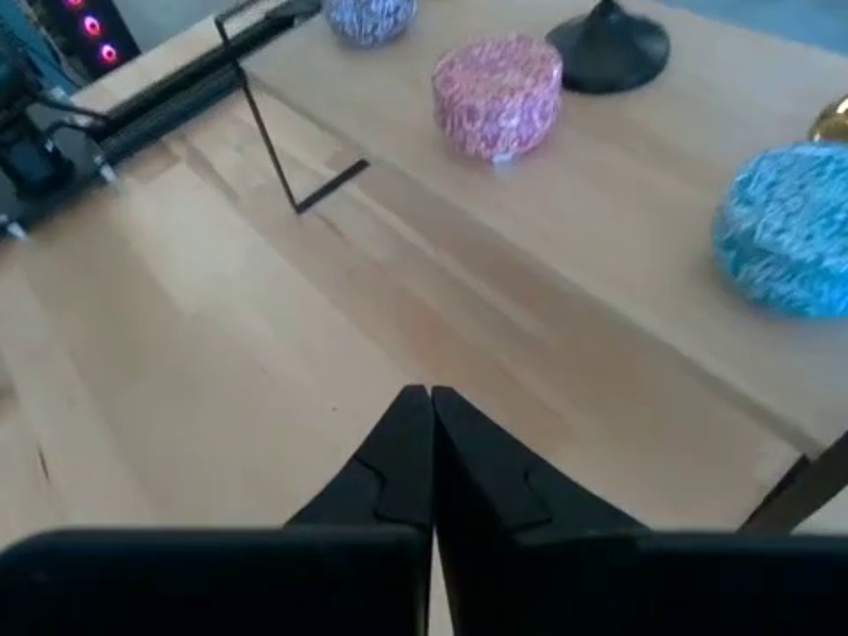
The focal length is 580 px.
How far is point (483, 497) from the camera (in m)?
0.07
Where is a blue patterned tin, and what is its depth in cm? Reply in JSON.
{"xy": [827, 230], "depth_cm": 18.8}
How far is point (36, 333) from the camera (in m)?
0.50
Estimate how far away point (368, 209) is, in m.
0.50
